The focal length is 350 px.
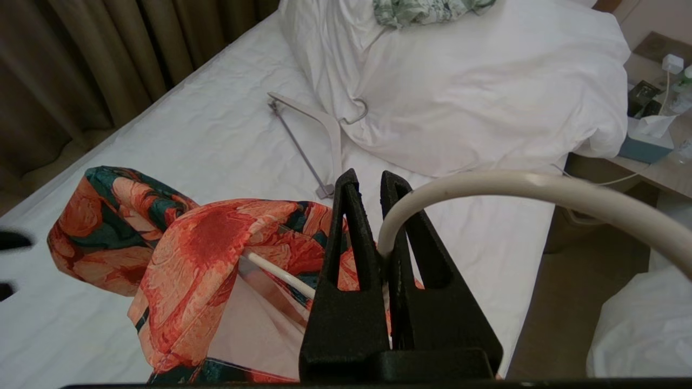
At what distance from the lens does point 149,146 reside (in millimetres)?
959

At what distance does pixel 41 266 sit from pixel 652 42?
2034mm

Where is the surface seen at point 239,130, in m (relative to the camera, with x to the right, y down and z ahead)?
(-0.321, -0.193, 1.034)

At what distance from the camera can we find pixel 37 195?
836 mm

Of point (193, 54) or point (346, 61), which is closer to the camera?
point (346, 61)

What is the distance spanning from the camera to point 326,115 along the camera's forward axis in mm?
1029

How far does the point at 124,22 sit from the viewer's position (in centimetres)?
140.5

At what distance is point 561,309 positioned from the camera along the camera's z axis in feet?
4.675

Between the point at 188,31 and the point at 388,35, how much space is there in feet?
3.979

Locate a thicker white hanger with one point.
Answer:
(319, 130)

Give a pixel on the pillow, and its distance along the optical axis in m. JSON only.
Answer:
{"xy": [460, 86], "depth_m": 0.888}

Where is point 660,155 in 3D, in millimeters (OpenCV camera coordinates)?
(1127, -144, 1243)

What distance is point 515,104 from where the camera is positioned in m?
0.902

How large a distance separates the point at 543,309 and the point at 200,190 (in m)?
1.374

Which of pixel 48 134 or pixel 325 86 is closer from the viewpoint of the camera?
pixel 325 86

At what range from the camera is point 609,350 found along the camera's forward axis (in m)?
0.991

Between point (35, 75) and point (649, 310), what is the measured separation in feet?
7.321

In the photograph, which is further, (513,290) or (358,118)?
(358,118)

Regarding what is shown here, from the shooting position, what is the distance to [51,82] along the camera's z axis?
4.532 ft
